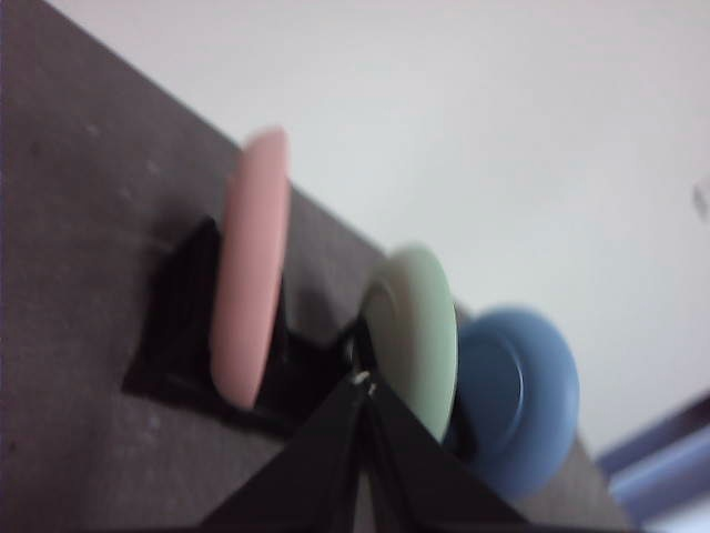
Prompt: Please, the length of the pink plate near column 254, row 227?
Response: about 16.9 centimetres

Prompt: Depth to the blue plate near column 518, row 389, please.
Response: about 46.2 centimetres

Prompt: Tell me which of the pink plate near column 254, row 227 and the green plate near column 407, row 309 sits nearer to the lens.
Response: the pink plate

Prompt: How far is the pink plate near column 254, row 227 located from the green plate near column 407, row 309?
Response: about 15.3 centimetres

